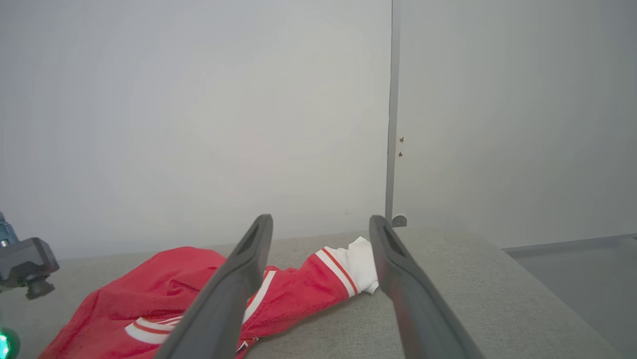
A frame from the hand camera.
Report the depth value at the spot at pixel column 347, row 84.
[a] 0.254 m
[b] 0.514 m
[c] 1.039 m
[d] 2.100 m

[b]

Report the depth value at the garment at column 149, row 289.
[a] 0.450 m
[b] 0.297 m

[b]

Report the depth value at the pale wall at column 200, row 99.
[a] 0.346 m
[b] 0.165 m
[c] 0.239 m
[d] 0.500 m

[d]

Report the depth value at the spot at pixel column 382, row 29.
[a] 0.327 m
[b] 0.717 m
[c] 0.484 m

[c]

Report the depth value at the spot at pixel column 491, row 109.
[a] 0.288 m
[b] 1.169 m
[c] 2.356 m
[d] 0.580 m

[d]

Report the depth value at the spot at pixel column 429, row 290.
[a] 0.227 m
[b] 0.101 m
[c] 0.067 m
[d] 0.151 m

[c]

